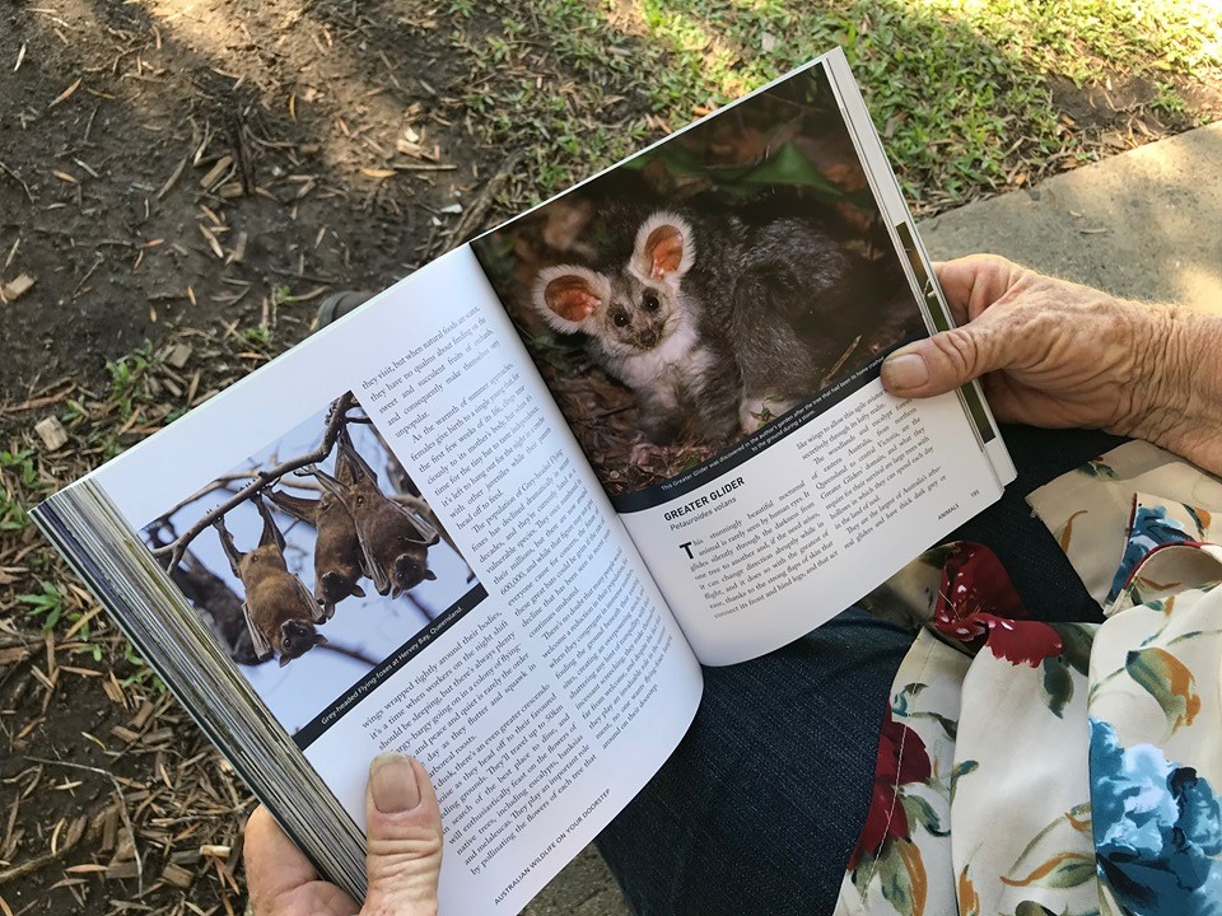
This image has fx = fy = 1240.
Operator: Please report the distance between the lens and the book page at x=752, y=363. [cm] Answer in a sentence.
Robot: From the viewpoint of this photo, the book page at x=752, y=363 is 53.9 cm away.
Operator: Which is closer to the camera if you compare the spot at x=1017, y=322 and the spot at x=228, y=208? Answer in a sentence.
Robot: Of the spot at x=1017, y=322 and the spot at x=228, y=208, the lower depth value goes to the spot at x=1017, y=322.
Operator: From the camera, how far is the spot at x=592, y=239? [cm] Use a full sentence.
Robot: The distance between the camera and the spot at x=592, y=239 comes out to 51.0 cm.
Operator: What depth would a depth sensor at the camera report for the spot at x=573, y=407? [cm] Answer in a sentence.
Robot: Relative to the camera, the spot at x=573, y=407 sits at a depth of 52.9 cm.
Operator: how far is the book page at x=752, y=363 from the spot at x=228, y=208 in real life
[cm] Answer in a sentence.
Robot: The spot at x=228, y=208 and the book page at x=752, y=363 are 38.4 cm apart.
